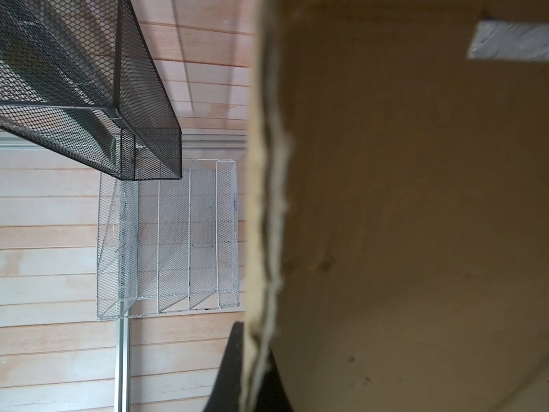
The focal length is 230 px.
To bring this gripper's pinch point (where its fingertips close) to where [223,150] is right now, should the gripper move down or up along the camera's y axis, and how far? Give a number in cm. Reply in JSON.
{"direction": "up", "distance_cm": 19.9}

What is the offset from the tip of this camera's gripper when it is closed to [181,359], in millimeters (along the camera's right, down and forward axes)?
(-243, 344, 513)

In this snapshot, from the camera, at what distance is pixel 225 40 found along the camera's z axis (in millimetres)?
319

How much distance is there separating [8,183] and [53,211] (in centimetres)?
12.8

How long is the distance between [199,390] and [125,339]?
0.788ft

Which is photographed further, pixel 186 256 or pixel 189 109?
pixel 186 256

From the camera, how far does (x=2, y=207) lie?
508 mm

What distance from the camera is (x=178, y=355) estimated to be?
1.988 feet

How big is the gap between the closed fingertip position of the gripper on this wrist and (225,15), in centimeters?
33.5

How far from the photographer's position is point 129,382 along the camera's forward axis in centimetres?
56.0

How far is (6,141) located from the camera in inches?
19.97

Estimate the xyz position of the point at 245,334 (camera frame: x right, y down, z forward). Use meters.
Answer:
(-0.011, 0.043, 0.083)

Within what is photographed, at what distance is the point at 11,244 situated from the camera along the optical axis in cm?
51.0

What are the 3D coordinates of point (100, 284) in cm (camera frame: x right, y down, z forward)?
(-36.1, 15.2, 43.7)

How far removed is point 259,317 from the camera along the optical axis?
0.091 metres

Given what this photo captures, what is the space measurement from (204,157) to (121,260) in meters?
0.327

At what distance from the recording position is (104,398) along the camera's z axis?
550 mm

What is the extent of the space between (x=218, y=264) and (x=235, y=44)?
1.573 feet

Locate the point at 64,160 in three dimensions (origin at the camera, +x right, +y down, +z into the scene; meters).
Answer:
(-0.570, -0.115, 0.554)

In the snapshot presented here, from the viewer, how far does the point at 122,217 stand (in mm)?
542

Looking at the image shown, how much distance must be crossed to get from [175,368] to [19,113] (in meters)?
0.650

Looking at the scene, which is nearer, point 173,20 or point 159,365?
point 173,20

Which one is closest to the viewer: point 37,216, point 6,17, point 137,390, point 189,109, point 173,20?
point 6,17

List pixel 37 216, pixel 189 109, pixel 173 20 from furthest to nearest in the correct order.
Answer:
1. pixel 37 216
2. pixel 189 109
3. pixel 173 20

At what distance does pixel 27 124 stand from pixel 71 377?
0.652 m

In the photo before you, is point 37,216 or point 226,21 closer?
point 226,21
